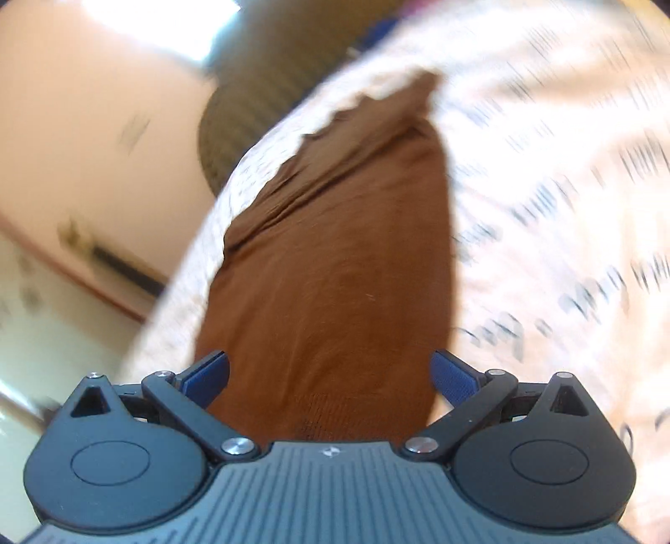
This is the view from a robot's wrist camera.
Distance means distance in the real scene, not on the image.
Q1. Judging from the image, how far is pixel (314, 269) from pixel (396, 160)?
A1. 0.14 m

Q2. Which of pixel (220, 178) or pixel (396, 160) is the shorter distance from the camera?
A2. pixel (396, 160)

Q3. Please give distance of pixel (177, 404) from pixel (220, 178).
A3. 1.36 m

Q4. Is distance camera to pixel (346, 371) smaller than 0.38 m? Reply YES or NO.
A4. YES

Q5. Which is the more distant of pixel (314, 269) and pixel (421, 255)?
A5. pixel (314, 269)

